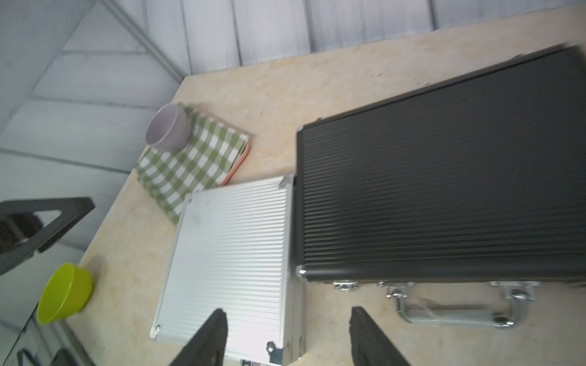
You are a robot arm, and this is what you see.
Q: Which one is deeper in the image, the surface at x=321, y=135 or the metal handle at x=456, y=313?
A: the surface at x=321, y=135
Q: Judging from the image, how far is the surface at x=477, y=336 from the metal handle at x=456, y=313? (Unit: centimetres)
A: roughly 2.2cm
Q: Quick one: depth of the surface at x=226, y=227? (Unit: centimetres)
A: roughly 29.2cm
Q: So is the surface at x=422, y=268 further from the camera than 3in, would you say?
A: yes
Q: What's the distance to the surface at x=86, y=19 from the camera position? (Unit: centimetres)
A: roughly 52.0cm
